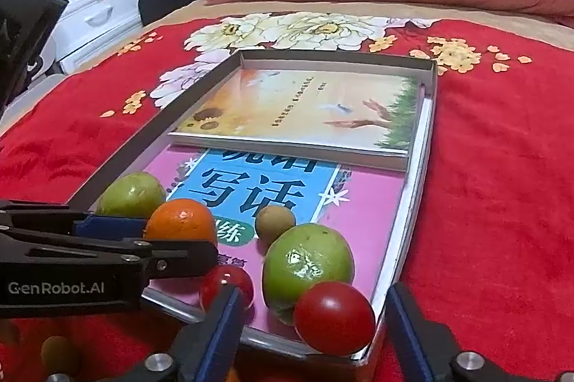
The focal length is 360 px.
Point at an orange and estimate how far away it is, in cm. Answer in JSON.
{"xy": [179, 218], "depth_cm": 18.2}
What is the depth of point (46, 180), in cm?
31.0
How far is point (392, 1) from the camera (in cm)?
62.3
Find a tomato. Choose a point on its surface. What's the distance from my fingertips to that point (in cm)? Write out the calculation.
Where the fingertips would meet: at (320, 298), depth ≈ 12.9 cm
Tomato: at (336, 321), depth ≈ 12.3 cm
Ahead = object depth - fingertip depth = 12.3 - 12.9 = -0.6 cm
Right of the fingertips ≈ 0.5 cm
Down from the fingertips ≈ 0.7 cm
Straight-line distance = √(ahead² + right² + down²) = √((-0.6)² + 0.5² + 0.7²) = 1.0 cm
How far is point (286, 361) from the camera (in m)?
0.14
